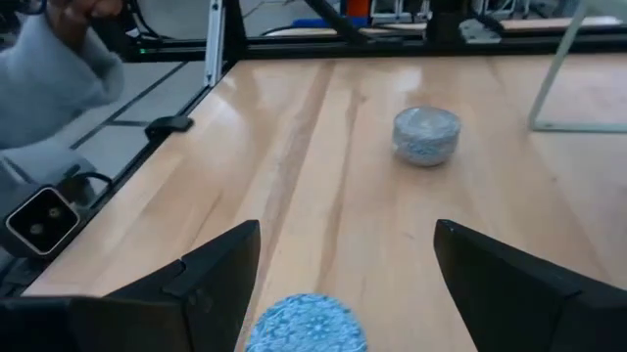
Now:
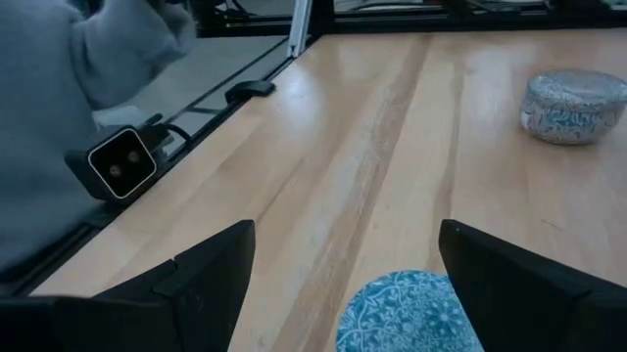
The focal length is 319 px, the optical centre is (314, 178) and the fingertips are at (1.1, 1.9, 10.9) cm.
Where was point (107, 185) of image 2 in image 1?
[28, 244]
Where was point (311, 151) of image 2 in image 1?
[228, 185]
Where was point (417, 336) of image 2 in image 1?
[299, 343]
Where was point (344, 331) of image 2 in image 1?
[249, 346]
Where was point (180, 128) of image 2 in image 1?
[100, 173]
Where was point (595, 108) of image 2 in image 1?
[437, 141]
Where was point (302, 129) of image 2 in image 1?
[220, 164]
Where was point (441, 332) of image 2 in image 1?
[314, 338]
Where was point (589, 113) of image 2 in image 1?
[434, 145]
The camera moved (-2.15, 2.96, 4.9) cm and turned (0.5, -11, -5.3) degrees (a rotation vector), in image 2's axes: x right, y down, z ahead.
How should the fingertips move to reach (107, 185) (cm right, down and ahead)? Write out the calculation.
In image 1: (28, 244)
Lens distortion: small
With the camera's turn undone = (28, 244) rotated by (-0.5, 11, 5.3) degrees = (119, 217)
Disparity in y = 217 - 185 = 32 px
Pixels from centre = 217 - 178 = 39 px
Depth = (focal length × move down - pixels from centre × move ahead) / disparity = (319 × 2.96 - 39 × 4.9) / 32 = (944.24 - 191.1) / 32 = 753.14 / 32 = 23.5 cm
Right of the camera ≈ -15.5 cm
Down from the camera ≈ 0.5 cm
Offset = (right, down, depth) - fingertips = (-15.5, 0.5, 23.5) - (1.1, 1.9, 10.9) = (-16.6, -1.4, 12.6) cm
Between the fingers? no
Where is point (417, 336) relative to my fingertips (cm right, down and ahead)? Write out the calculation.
In image 1: (299, 343)
Lens distortion: small
With the camera's turn undone = (299, 343) rotated by (-0.5, 11, 5.3) degrees = (345, 348)
Disparity in x = 345 - 417 = -72 px
Pixels from centre = 345 - 314 = 31 px
Depth = (focal length × move right - pixels from centre × move ahead) / disparity = (319 × (-2.15) - 31 × 4.9) / (-72) = (-685.85 - 151.9) / (-72) = -837.75 / (-72) = 11.6 cm
Right of the camera = (x - centre x) × depth / focal length = (417 - 314) × 11.6 / 319 = 3.7 cm
Down from the camera = (y - centre y) × depth / focal length = (336 - 178) × 11.6 / 319 = 5.7 cm
Offset = (right, down, depth) - fingertips = (3.7, 5.7, 11.6) - (1.1, 1.9, 10.9) = (2.6, 3.8, 0.7) cm
Between the fingers? no
